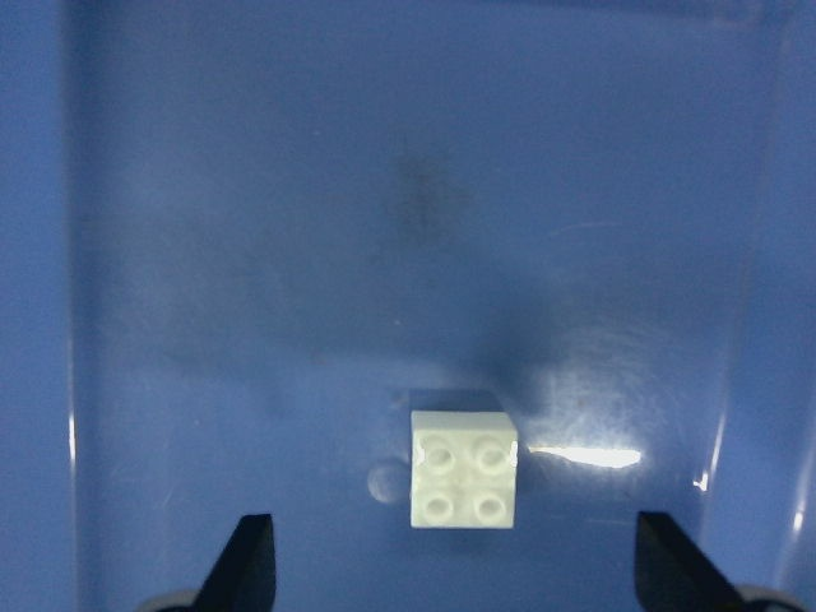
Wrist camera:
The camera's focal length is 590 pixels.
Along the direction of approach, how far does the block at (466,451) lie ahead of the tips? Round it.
About 3 cm
